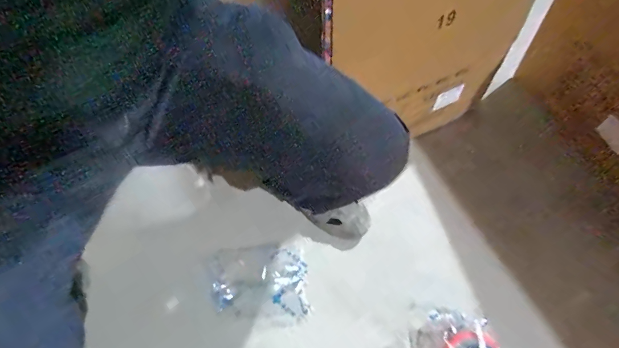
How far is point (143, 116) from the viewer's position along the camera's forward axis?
40.7 centimetres

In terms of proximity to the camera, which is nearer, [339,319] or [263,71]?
[263,71]

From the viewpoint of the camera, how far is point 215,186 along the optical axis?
745 mm

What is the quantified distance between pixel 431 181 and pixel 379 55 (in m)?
0.30

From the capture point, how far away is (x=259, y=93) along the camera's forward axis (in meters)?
0.41

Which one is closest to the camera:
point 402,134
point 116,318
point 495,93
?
point 402,134

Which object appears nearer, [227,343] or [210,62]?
[210,62]

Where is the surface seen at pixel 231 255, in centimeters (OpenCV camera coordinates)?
(-15.3, 15.9, 71.1)

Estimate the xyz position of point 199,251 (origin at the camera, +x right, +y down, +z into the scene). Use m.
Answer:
(-0.214, 0.150, 0.707)

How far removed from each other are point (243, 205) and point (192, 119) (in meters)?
0.36

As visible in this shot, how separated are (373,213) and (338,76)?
436 millimetres

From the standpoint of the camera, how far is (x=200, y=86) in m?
0.41

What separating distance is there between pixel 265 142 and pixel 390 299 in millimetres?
423

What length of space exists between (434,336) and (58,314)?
554 mm

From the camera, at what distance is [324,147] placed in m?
0.41

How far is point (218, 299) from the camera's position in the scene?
26.76 inches

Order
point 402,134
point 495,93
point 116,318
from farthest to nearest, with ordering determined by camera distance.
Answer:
1. point 495,93
2. point 116,318
3. point 402,134

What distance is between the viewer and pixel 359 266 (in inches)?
28.18

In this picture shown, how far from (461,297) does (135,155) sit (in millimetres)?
580

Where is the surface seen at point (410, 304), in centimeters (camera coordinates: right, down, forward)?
(18.5, 23.8, 66.6)

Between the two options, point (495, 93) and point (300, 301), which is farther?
point (495, 93)

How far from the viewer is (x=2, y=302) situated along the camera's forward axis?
35.1cm

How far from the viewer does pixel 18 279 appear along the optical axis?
0.36 metres
